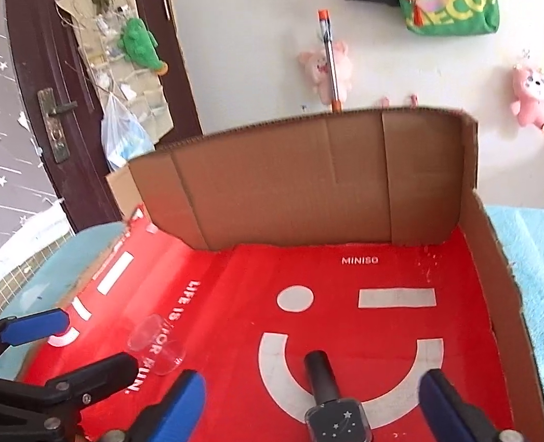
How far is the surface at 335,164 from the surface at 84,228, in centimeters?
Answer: 98.8 centimetres
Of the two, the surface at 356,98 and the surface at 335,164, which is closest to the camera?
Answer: the surface at 335,164
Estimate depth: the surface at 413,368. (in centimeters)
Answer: 18.2 centimetres
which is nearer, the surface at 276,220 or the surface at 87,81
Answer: the surface at 276,220
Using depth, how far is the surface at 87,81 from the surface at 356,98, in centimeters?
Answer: 99.6 centimetres
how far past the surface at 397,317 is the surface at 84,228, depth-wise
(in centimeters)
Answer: 74.6 centimetres
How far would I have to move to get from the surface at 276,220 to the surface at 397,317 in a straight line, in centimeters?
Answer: 16.0 centimetres
